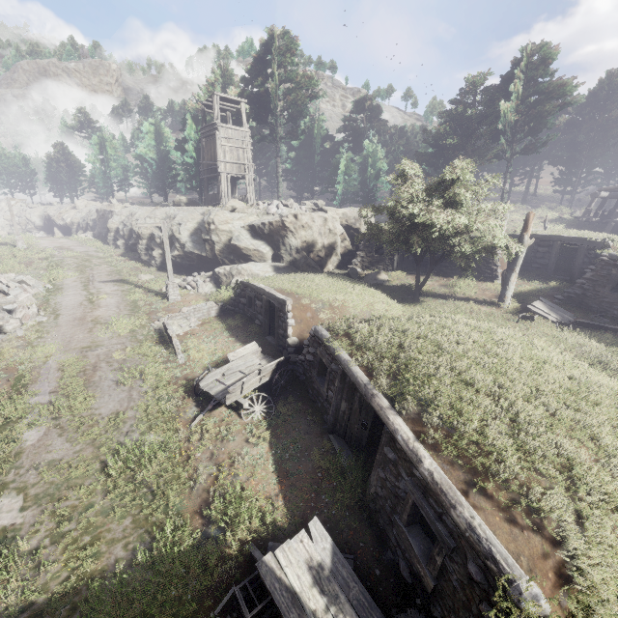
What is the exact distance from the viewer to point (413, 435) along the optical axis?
21.3 ft

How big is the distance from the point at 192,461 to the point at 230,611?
372 cm

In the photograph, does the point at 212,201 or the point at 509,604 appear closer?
the point at 509,604

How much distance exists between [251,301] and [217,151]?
16.8 meters

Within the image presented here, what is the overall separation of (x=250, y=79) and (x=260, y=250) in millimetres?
21088

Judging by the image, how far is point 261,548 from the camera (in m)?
6.98

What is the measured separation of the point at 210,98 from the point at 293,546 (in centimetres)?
3123

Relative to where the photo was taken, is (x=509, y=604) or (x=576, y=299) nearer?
(x=509, y=604)

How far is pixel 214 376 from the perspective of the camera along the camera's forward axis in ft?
37.0

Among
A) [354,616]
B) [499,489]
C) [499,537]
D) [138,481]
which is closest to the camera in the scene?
[499,537]

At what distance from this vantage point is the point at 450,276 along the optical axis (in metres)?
20.6

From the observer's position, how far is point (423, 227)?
48.9 ft

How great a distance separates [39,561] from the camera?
6453mm

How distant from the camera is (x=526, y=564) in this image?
4.39 metres

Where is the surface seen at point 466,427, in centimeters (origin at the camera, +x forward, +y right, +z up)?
(624, 319, -239)

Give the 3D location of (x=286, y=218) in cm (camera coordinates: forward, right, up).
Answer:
(2005, -147, 586)

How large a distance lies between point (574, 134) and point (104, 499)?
2267 inches

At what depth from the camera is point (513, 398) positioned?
22.5ft

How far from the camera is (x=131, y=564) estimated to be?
6.47 metres

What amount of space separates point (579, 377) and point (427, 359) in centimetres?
425

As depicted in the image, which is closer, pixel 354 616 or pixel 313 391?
pixel 354 616

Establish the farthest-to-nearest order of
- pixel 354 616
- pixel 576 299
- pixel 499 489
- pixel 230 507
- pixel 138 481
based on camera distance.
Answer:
pixel 576 299, pixel 138 481, pixel 230 507, pixel 354 616, pixel 499 489

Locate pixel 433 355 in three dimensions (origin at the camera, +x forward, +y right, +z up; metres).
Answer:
(8.45, 3.39, -1.28)
